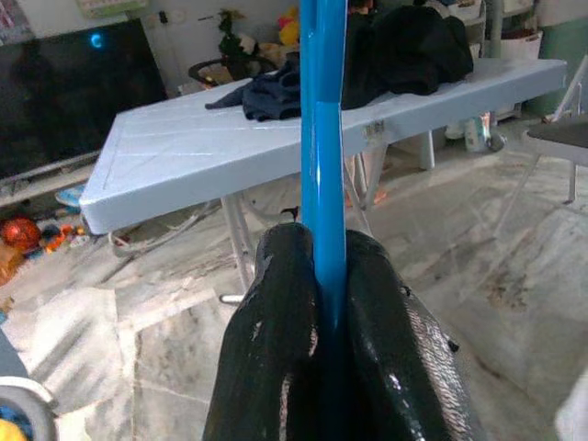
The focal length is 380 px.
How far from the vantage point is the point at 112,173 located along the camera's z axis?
0.509 meters

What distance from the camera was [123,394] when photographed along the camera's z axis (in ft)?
3.456

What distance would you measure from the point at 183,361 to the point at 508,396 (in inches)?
34.11

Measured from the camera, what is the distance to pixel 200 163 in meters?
0.464

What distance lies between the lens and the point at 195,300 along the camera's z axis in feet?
4.413

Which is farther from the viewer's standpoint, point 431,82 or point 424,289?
point 424,289

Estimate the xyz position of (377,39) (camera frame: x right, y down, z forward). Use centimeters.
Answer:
(12.0, -26.9, 55.7)

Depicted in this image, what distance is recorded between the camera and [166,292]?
1421mm

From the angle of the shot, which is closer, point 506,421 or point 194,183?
point 194,183

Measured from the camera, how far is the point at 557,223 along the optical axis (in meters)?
1.357

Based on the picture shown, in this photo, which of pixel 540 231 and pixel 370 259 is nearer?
pixel 370 259

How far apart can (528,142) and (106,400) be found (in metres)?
1.451

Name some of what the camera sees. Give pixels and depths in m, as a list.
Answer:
- blue bar (322, 165): 0.081 m

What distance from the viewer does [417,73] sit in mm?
565

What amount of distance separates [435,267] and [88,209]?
1.113 metres

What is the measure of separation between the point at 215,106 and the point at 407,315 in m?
0.795

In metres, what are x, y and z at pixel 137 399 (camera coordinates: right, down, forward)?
(-0.443, 0.498, 1.030)

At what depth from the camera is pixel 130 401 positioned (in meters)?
1.028
